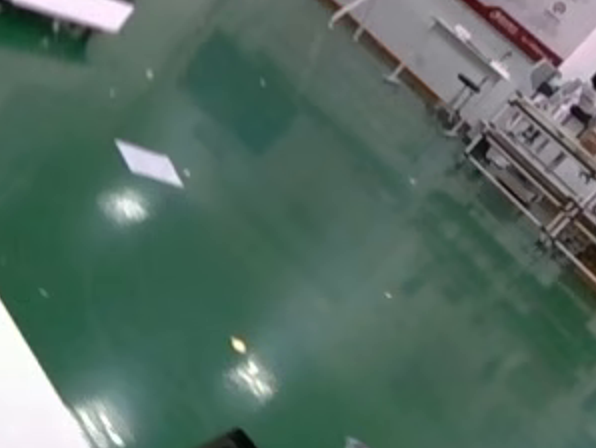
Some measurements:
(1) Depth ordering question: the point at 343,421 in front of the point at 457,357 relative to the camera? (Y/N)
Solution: Y
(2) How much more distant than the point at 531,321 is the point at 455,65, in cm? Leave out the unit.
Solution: 287
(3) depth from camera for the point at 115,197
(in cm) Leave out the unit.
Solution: 262
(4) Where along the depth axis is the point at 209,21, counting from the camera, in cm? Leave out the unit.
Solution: 496
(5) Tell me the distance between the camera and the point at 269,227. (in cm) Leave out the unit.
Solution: 320
